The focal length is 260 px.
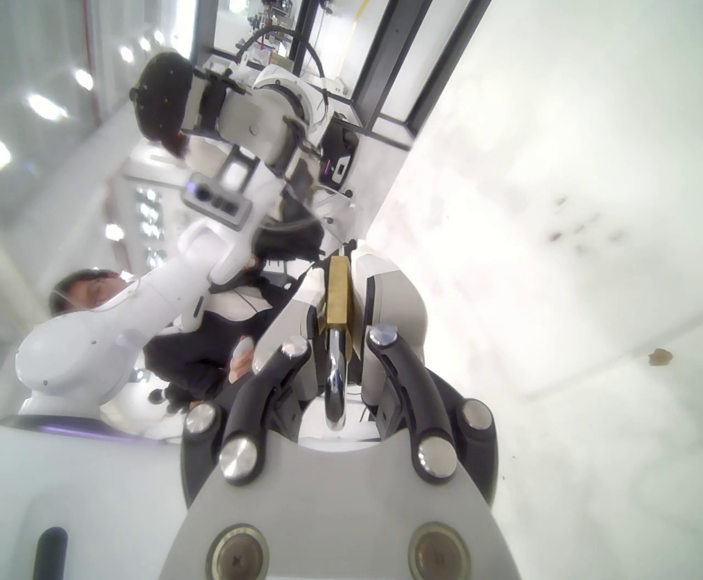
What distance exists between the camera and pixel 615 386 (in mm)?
182

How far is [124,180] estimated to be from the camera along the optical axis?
12.985 ft

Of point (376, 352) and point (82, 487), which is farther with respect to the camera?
point (82, 487)

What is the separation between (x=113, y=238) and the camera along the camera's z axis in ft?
13.136

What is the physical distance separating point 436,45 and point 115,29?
476.7 centimetres

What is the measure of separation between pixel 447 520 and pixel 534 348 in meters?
0.247

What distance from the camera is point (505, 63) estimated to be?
0.966 feet

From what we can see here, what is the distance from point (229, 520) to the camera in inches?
1.90

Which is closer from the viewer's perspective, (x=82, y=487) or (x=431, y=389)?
(x=431, y=389)

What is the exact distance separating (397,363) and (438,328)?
30.8cm

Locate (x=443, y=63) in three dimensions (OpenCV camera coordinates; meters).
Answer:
(0.444, -1.020, 1.185)

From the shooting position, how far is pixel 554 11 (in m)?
0.239

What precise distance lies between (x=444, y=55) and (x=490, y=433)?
1.613 meters

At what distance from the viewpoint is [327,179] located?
2.210 m

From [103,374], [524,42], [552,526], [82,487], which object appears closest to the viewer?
[552,526]

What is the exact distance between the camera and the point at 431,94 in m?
1.232

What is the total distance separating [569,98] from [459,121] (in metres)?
0.147

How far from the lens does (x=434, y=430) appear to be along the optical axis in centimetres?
6.0

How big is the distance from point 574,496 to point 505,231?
0.799ft

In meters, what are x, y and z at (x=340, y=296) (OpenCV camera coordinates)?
(-0.003, 0.006, 0.100)

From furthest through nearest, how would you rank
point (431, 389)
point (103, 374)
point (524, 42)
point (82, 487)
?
1. point (103, 374)
2. point (524, 42)
3. point (82, 487)
4. point (431, 389)

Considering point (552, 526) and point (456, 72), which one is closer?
point (552, 526)

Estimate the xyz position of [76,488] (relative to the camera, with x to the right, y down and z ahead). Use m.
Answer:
(-0.265, 0.202, 0.224)
